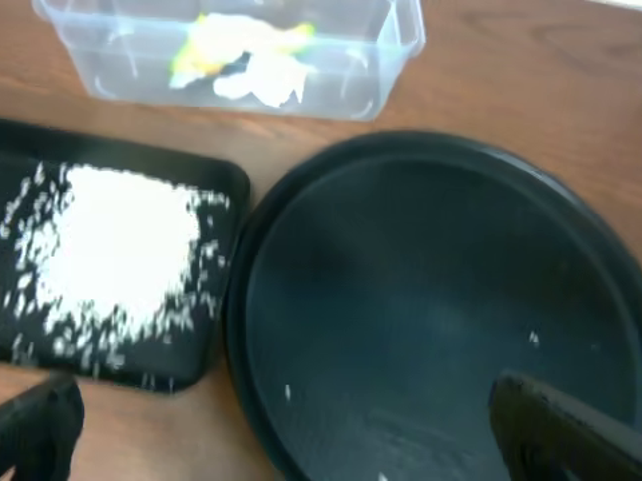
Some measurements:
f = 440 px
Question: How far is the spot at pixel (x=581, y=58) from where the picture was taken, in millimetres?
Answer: I'd estimate 557 mm.

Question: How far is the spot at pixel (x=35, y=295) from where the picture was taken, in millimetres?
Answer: I'd estimate 313 mm.

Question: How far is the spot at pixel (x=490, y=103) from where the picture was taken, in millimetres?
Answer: I'd estimate 494 mm.

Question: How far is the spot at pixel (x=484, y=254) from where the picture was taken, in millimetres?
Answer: I'd estimate 401 mm.

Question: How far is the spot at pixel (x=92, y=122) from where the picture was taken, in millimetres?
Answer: I'd estimate 397 mm.

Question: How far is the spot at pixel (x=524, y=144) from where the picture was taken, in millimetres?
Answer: I'd estimate 474 mm.

